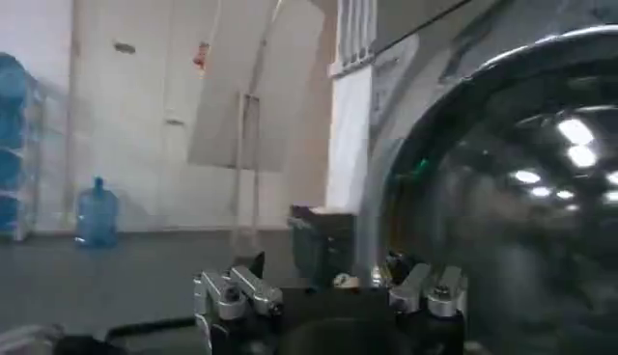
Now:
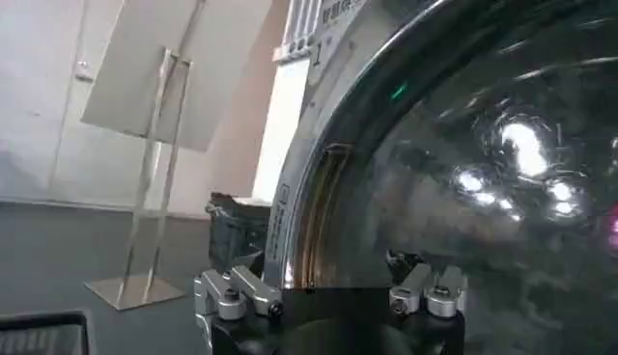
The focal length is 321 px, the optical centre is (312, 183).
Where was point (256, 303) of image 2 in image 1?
on the gripper
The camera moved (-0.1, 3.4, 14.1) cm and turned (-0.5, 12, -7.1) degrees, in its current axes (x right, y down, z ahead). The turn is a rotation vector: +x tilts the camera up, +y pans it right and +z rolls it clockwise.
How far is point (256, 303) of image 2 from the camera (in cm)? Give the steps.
Match in image 1: it moves with the camera, so can't triangulate
Depth by eye ~ 13.6 cm
